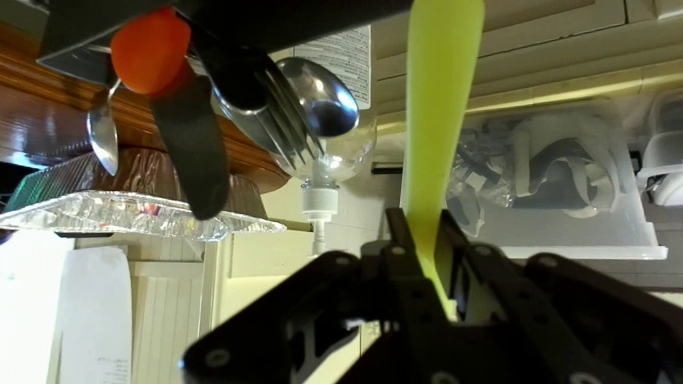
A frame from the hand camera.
- Find a spoon. Give the pixel, then the depth in cm. Don't guess: give 'None' if it isn't shown.
- [327, 98], 21 cm
- What's the depth of the spot at pixel [391, 324] in this frame? A rough figure will do.
- The camera's distance to the spot at pixel [391, 324] comes out to 10 cm.
- For this photo, is the dark blade or the spot at pixel [201, 299] closer to the camera? Don't guess: give 'None' if it isn't shown.
- Between the dark blade and the spot at pixel [201, 299], the one closer to the camera is the dark blade.
